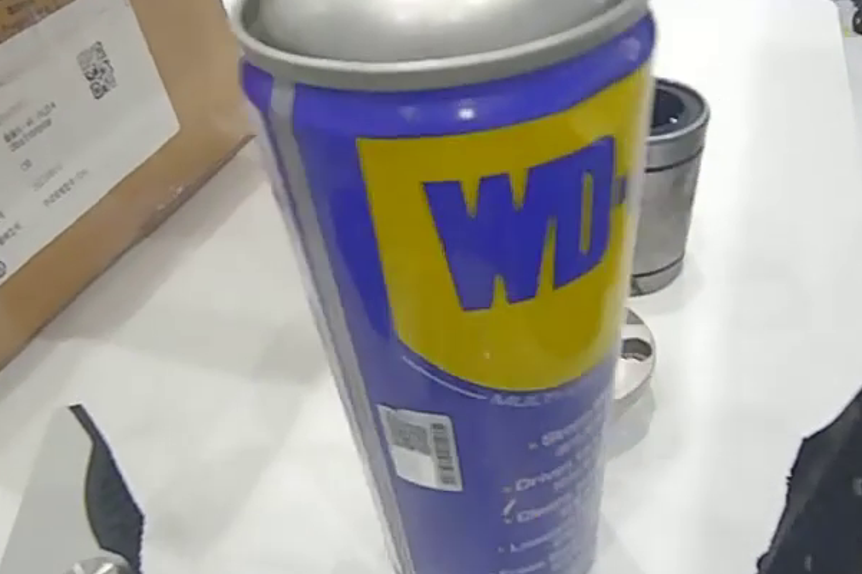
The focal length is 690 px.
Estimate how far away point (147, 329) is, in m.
0.295
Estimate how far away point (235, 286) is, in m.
0.310
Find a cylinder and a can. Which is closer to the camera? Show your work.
Cylinder: at (671, 181), depth ≈ 24.4 cm
Can: at (459, 214), depth ≈ 10.0 cm
Comparison: 10.0 < 24.4
Closer to the camera: can
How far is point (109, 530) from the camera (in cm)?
9.2
